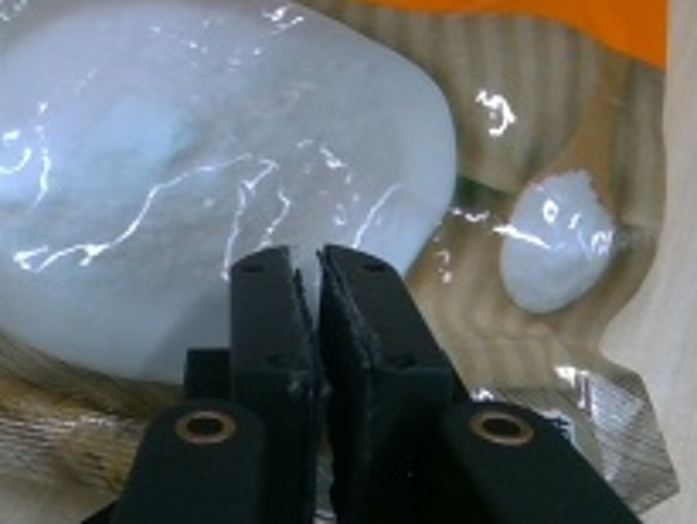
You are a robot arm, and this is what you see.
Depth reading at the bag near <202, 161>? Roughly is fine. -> It's about 12 cm away.
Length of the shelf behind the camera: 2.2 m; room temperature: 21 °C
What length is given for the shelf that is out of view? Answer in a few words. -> 2.2 m
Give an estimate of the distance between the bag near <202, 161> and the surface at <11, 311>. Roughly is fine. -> Looks like 4 cm.
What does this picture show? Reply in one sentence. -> A black two-fingered gripper is held over a shiny plastic package printed with a white mound and a spoon holding something white, lying on a pale surface.
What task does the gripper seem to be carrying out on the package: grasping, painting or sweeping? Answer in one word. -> Grasping
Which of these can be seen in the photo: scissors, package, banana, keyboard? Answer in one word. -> Package
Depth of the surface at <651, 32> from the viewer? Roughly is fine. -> Depth: 17 cm.
